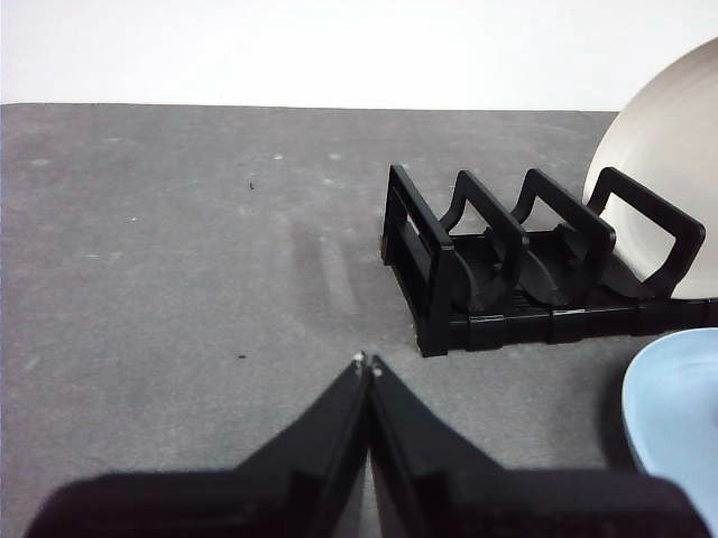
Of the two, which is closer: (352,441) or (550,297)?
(352,441)

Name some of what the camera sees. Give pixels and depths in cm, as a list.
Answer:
- cream plate (662,168): 39.9 cm
- blue plate (679,409): 28.7 cm

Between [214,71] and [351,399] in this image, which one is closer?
[351,399]

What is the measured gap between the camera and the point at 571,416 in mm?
282

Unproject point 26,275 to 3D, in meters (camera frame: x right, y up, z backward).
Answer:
(-0.232, -0.004, -0.349)

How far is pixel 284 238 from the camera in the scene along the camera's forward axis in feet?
1.371

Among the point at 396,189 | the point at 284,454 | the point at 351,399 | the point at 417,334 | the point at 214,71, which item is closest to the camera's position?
the point at 284,454

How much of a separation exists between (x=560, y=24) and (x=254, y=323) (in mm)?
669

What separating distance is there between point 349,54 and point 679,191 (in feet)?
1.591

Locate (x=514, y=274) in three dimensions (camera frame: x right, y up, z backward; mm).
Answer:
(87, -3, -301)

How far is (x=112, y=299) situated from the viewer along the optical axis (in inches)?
13.15

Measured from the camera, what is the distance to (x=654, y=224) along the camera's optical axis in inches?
15.12

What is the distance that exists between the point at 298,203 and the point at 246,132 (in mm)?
202

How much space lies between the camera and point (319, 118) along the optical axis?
0.696 m

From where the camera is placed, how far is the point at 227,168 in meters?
0.528

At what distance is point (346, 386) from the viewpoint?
0.361 feet

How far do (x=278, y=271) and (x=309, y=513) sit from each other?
317 mm

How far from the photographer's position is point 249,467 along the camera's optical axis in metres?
0.077
